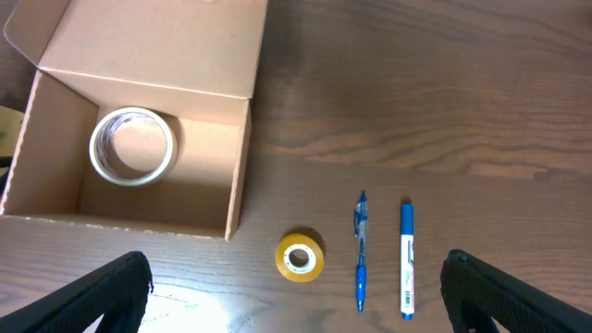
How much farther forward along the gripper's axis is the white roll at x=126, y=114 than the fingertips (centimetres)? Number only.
27.1

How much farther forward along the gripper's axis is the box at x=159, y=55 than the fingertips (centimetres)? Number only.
23.4

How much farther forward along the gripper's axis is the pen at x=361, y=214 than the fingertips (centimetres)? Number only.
24.5

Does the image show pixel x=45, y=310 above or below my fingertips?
below

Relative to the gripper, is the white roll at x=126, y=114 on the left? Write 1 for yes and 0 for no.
1

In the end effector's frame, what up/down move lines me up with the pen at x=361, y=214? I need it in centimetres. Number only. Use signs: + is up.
-14.1

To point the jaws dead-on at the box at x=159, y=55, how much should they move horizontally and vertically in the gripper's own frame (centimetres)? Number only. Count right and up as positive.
(-13.1, 4.7)

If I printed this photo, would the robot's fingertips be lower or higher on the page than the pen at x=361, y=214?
lower

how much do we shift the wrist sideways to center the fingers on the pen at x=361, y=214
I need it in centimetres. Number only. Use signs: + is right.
8.3

